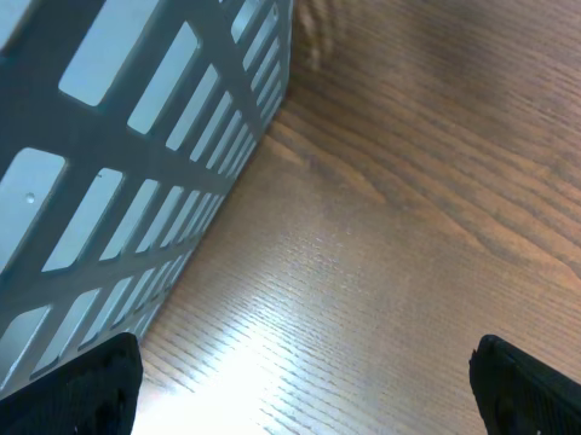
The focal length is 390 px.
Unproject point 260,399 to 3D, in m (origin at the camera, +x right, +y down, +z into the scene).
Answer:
(-0.021, 0.127, 0.273)

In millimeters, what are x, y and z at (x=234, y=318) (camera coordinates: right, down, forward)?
(-39, 71, 277)

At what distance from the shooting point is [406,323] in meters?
0.267

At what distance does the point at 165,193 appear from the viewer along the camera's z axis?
0.471 feet

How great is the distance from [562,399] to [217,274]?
23.7 centimetres

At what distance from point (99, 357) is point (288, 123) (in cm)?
22.1

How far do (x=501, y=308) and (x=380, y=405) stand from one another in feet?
0.346

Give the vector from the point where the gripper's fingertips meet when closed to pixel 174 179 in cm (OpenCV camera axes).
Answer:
(-4.4, -4.8, 4.9)

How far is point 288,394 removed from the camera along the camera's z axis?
27.2 cm

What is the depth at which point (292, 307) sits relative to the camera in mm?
274

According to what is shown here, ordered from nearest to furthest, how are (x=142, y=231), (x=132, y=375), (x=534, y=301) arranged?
(x=132, y=375) → (x=142, y=231) → (x=534, y=301)

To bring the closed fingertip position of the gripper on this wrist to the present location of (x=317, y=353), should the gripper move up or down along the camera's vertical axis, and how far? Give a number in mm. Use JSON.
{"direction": "down", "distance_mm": 60}

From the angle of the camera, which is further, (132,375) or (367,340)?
(367,340)

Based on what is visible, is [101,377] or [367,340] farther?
[367,340]

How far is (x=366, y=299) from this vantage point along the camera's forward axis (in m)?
0.270

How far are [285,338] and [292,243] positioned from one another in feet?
0.219

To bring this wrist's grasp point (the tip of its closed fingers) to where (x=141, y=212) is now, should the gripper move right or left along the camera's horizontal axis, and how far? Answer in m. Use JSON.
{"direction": "left", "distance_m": 0.051}

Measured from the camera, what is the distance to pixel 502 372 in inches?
3.16

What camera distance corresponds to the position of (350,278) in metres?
0.271

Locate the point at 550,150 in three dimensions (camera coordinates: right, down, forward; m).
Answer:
(0.178, -0.046, 0.262)

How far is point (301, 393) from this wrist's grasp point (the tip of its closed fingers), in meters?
0.197

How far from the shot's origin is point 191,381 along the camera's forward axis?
278mm

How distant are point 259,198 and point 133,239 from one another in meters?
0.145

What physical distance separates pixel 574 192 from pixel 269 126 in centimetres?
21.4

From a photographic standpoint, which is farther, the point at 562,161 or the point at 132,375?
the point at 562,161

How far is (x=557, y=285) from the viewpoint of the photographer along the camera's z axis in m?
0.259

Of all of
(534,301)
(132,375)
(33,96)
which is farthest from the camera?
(534,301)
